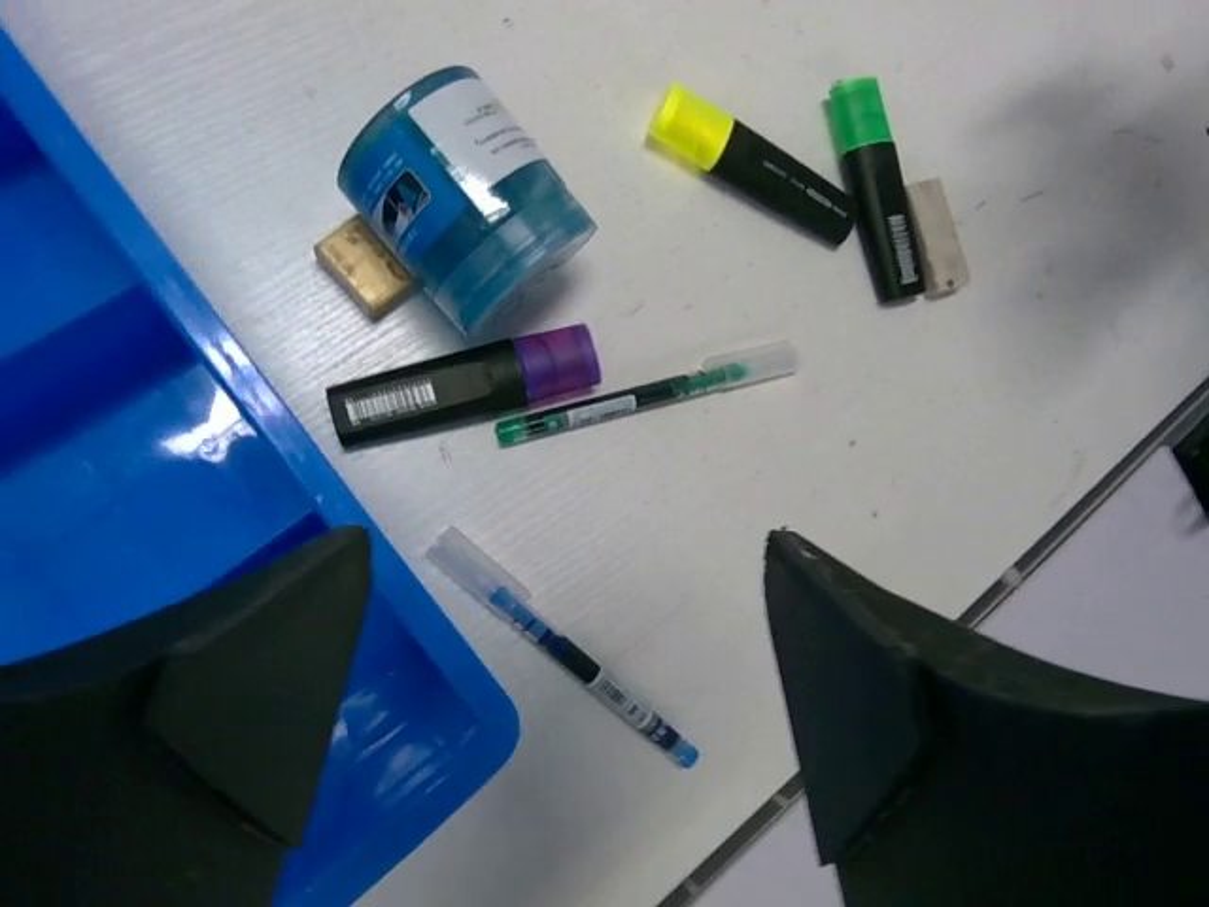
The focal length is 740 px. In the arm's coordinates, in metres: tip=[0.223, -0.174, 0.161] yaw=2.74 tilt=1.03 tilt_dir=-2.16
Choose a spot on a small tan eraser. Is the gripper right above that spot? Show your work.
Small tan eraser: pixel (350, 254)
Where the gripper would land: (464, 544)
Gap right in the picture ≈ -0.047 m
Gap up in the picture ≈ 0.109 m
Picture right, in the arm's axes = (cos(yaw), sin(yaw)) = (cos(2.74), sin(2.74)) = (-0.920, 0.391)
Picture up, in the arm's axes = (-sin(yaw), cos(yaw)) = (-0.391, -0.920)
Move = gap right × picture right + gap up × picture up = -0.047 × (-0.920, 0.391) + 0.109 × (-0.391, -0.920) = (0.001, -0.119) m
Target = tip + move = (0.223, -0.174) + (0.001, -0.119) = (0.224, -0.293) m
Length of the move = √(0.001² + (-0.119)²) = 0.119 m
Lined up (within 0.02 m)? 0.119 ≥ 0.02, so no
